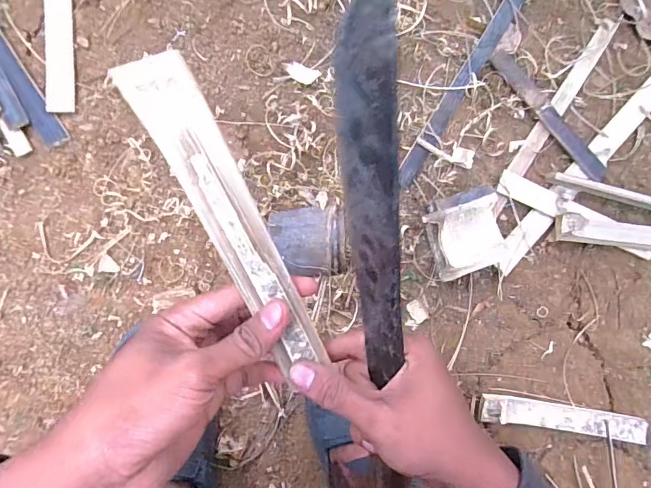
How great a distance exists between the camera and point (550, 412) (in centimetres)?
47.9

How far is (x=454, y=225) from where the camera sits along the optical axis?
1.717ft

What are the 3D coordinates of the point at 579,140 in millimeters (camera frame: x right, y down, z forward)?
(333, -135, 532)

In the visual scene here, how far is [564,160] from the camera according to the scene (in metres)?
0.540

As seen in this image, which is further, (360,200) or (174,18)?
(174,18)

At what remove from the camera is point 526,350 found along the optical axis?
1.668 ft

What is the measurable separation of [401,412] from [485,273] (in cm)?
32.8

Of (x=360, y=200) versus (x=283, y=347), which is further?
(x=283, y=347)

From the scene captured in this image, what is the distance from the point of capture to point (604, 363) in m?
0.504

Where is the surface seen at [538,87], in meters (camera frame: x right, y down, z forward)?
(0.283, -0.208, 0.546)

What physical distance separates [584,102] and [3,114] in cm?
70.7

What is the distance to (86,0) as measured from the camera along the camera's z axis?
1.877 feet

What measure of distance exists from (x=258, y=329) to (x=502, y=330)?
369mm

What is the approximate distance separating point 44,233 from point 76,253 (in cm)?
4.1

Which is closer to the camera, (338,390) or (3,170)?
(338,390)

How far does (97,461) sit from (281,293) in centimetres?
11.4

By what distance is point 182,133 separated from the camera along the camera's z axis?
0.226 meters

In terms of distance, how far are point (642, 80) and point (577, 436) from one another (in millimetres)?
480

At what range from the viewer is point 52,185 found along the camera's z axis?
0.551 metres

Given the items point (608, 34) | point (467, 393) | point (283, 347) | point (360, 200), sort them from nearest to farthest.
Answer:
point (360, 200) → point (283, 347) → point (467, 393) → point (608, 34)

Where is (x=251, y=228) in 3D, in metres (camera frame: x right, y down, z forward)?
(-0.039, -0.008, 0.246)

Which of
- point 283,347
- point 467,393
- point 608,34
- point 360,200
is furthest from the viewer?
point 608,34

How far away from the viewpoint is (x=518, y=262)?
51.8 cm
